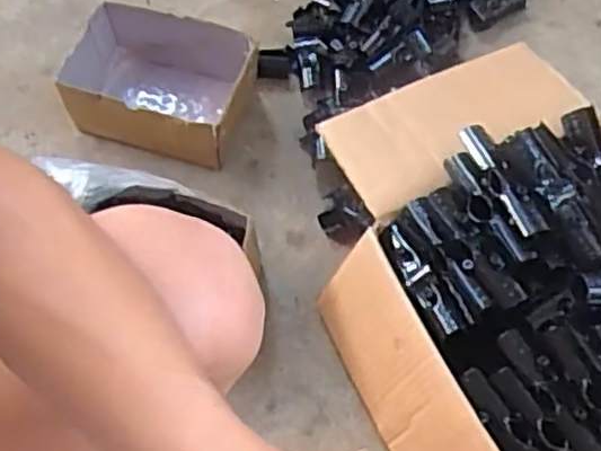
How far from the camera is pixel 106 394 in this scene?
277mm

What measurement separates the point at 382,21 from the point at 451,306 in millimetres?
427

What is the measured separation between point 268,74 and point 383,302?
397mm

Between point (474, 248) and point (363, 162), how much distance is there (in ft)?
0.50

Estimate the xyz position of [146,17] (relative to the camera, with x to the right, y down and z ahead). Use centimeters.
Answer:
(-18.9, -25.5, 90.4)

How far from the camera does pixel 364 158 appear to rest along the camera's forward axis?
764mm

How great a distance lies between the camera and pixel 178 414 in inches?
10.43

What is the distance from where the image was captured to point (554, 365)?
635 millimetres

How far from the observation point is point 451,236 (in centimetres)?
69.6

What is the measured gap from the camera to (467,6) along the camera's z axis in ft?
3.22

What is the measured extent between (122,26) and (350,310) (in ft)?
1.53

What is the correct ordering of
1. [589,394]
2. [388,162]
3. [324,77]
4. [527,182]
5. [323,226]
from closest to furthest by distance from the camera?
1. [589,394]
2. [527,182]
3. [388,162]
4. [323,226]
5. [324,77]

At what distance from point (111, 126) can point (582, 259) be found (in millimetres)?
557

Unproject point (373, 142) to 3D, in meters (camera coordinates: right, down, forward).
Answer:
(0.076, -0.086, 0.769)

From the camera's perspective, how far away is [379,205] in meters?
0.74

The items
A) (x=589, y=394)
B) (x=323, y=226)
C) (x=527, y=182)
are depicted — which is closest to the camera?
(x=589, y=394)

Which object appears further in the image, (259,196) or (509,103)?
(259,196)

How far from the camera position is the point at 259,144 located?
0.94 m

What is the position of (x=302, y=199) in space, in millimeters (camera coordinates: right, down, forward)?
(3, -32, 894)

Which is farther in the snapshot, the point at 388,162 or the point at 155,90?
the point at 155,90

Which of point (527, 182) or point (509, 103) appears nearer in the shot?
point (527, 182)

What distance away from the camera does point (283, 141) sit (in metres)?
0.94

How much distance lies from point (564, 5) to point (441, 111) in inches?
15.38
